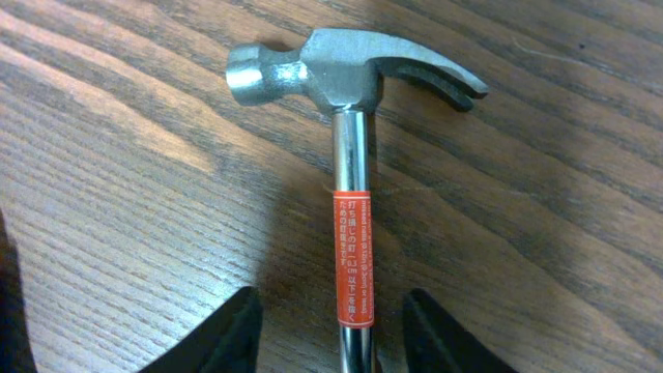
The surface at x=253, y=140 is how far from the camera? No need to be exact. 102 mm
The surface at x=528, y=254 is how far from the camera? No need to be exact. 96 mm
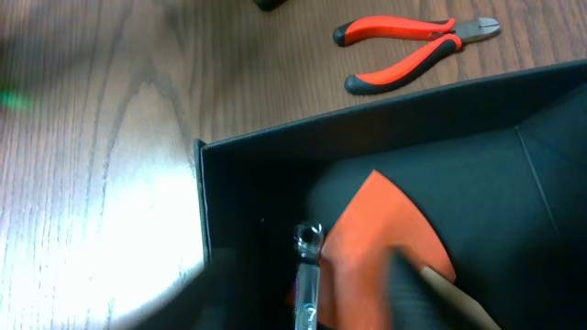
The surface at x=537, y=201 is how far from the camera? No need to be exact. 174 mm
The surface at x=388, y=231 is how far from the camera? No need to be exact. 173 mm
